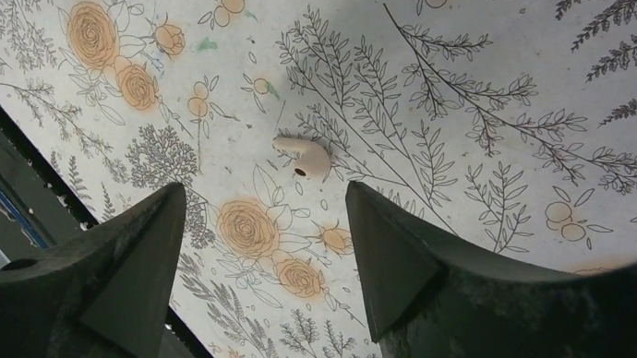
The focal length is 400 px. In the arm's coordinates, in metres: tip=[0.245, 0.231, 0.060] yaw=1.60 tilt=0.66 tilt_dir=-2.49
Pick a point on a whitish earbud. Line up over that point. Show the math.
Whitish earbud: pixel (311, 164)
Going straight down, the gripper lands at: (313, 142)
Error right in the image ≈ 0.001 m
Error up in the image ≈ -0.012 m
Image right, in the arm's axes = (cos(yaw), sin(yaw)) = (cos(1.60), sin(1.60)) = (-0.029, 1.000)
Image up, in the arm's axes = (-sin(yaw), cos(yaw)) = (-1.000, -0.029)
Move = error right × image right + error up × image up = 0.001 × (-0.029, 1.000) + (-0.012) × (-1.000, -0.029) = (0.012, 0.001) m
Target = tip + move = (0.245, 0.231) + (0.012, 0.001) = (0.257, 0.232) m
Distance to move = √(0.012² + 0.001²) = 0.012 m
Lined up before the move (within 0.02 m)? 0.012 < 0.02, so yes
